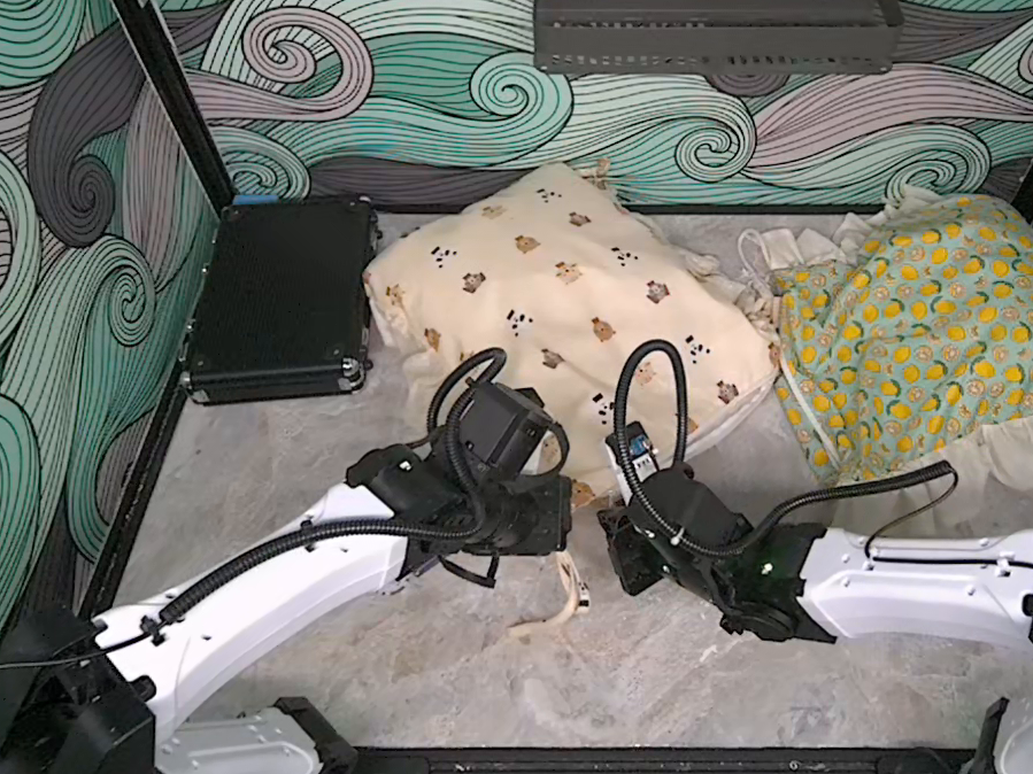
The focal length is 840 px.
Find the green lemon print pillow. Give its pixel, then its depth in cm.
(920, 334), 102.2 cm
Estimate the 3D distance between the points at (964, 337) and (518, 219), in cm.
55.7
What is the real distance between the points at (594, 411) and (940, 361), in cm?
42.3
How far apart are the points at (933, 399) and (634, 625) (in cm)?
42.1
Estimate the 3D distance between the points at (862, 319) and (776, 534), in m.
0.470
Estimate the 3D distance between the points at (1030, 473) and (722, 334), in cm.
37.4
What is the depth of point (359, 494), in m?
0.564
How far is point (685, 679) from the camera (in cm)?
82.3
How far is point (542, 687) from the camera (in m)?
0.818
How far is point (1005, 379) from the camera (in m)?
0.955
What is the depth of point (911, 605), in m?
0.536
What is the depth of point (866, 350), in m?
1.032
